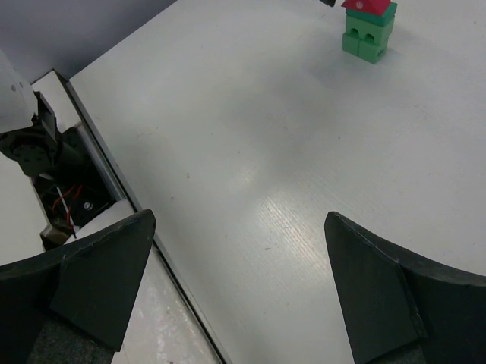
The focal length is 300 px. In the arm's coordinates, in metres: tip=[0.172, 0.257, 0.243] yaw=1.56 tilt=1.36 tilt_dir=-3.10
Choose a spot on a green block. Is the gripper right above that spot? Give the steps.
Green block: at (382, 20)
Going straight down, the gripper lands at: (297, 284)
Gap right in the picture ~ 0.145 m
Gap up in the picture ~ 0.315 m
Picture right, in the arm's axes = (cos(yaw), sin(yaw)) = (cos(1.56), sin(1.56)) = (0.011, 1.000)
Picture up, in the arm's axes = (-sin(yaw), cos(yaw)) = (-1.000, 0.011)
Move = gap right * picture right + gap up * picture up = 0.145 * (0.011, 1.000) + 0.315 * (-1.000, 0.011) = (-0.313, 0.148) m
Goal = tip + move = (0.172, 0.257) + (-0.313, 0.148) = (-0.141, 0.405) m
Length of the move = sqrt((-0.313)**2 + 0.148**2) = 0.346 m
Lined up (within 0.02 m)? 0.346 >= 0.02, so no
